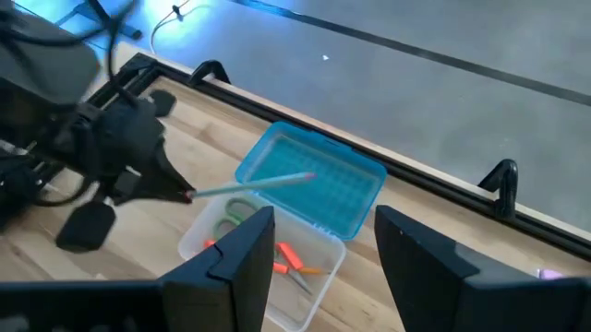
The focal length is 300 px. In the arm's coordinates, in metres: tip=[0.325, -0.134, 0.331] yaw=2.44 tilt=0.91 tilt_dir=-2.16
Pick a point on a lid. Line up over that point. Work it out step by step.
Lid: at (329, 201)
Where the gripper would land: (345, 312)
Error right in the image ~ -0.015 m
Error up in the image ~ 0.159 m
Image right, in the arm's axes = (cos(yaw), sin(yaw)) = (cos(2.44), sin(2.44)) = (-0.764, 0.645)
Image up, in the arm's axes = (-sin(yaw), cos(yaw)) = (-0.645, -0.764)
Move = error right * image right + error up * image up = -0.015 * (-0.764, 0.645) + 0.159 * (-0.645, -0.764) = (-0.091, -0.131) m
Target = tip + move = (0.325, -0.134) + (-0.091, -0.131) = (0.234, -0.265) m
Length of the move = sqrt((-0.091)**2 + (-0.131)**2) = 0.160 m
Lined up to begin with (within 0.02 m)? 0.160 >= 0.02, so no
